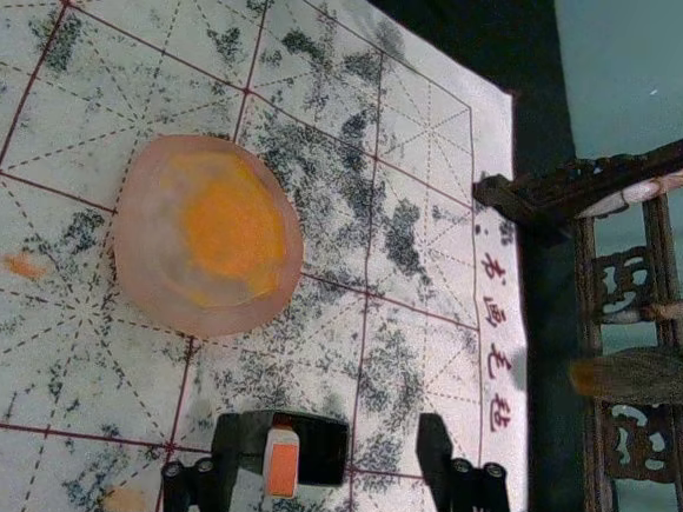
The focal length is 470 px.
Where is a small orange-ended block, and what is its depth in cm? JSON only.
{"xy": [283, 441], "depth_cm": 15.6}
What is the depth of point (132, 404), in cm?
20.1
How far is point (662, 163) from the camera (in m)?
0.289
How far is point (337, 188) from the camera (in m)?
0.294
